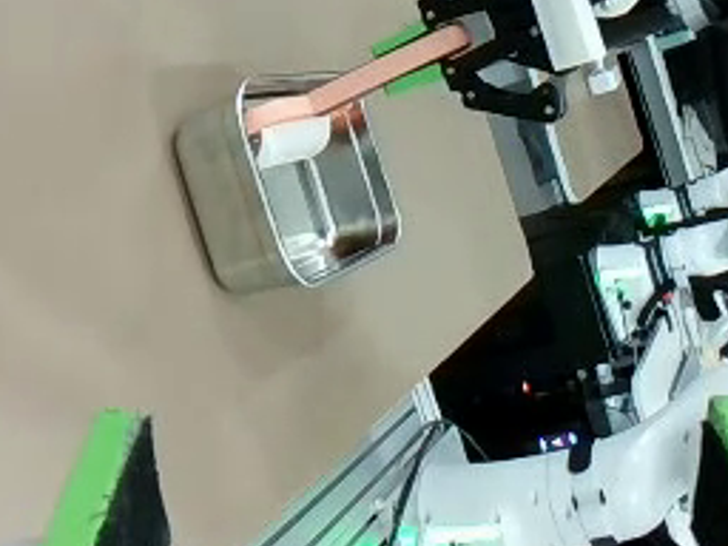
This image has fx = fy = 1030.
Tell which is farther away: the point at (x=587, y=129) or the point at (x=211, y=462).
The point at (x=587, y=129)
So how far is the point at (x=58, y=365) from the point at (x=211, y=462)?
Around 4.7 in
Estimate how far from the lens the point at (x=371, y=251) is.
Around 26.6 in
